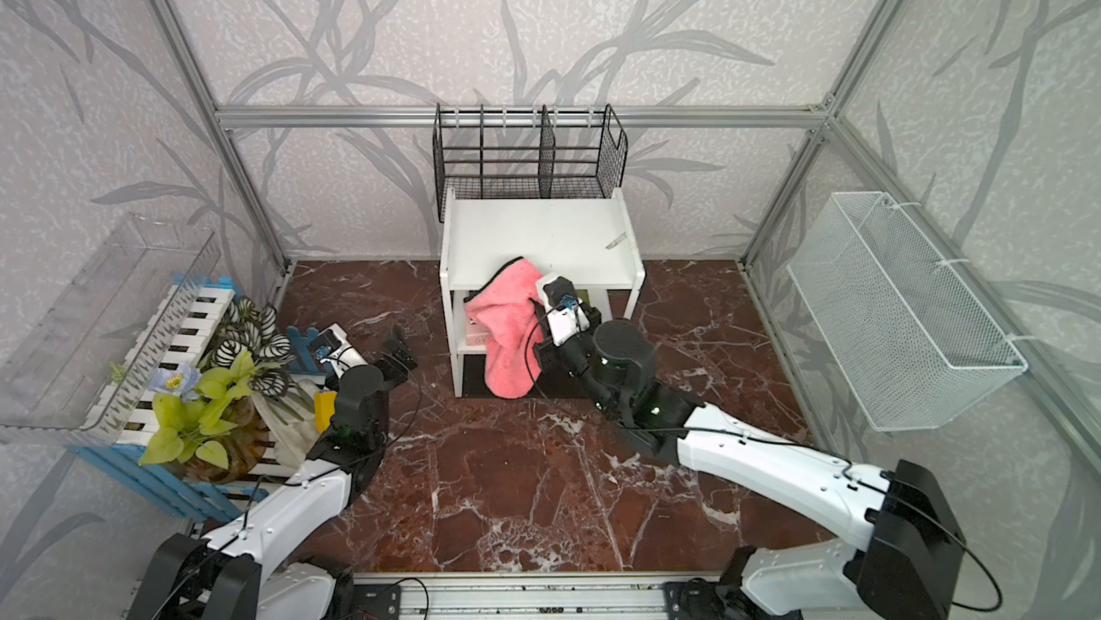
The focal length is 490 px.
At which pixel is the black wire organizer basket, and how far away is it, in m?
(560, 148), 1.041 m
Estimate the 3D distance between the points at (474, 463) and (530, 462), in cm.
10.2
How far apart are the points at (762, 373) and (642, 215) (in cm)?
44.0
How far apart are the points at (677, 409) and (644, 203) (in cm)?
70.5
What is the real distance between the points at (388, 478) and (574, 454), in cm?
34.4
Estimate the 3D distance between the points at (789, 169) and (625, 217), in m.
0.545
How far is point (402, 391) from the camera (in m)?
1.001
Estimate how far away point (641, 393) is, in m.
0.559
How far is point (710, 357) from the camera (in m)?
1.058
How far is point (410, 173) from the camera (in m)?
1.088
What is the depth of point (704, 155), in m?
1.064
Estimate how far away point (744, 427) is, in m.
0.527
